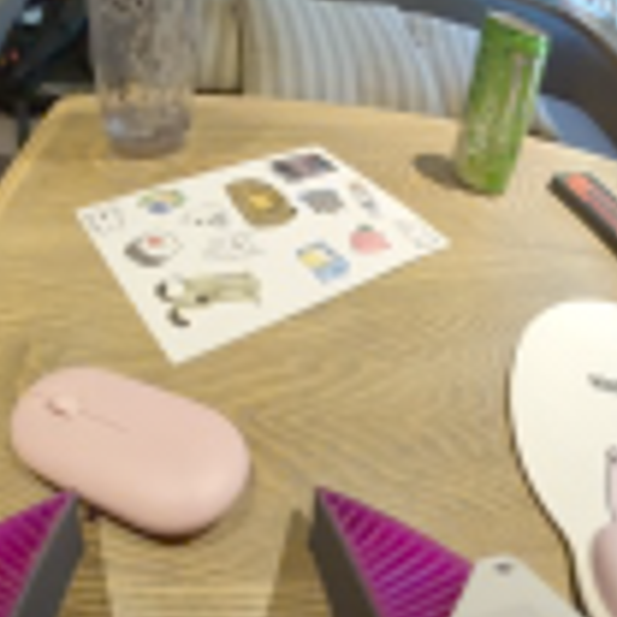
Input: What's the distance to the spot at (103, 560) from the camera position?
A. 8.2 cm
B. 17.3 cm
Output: B
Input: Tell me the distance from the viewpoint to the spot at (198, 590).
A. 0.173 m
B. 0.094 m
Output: A
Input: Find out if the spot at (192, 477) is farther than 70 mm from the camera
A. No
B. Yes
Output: B
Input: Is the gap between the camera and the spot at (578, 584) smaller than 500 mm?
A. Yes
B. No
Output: A
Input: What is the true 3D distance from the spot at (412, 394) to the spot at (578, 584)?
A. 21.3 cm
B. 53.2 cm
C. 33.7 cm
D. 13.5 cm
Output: D
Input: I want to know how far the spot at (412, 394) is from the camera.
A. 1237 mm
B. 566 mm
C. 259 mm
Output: C
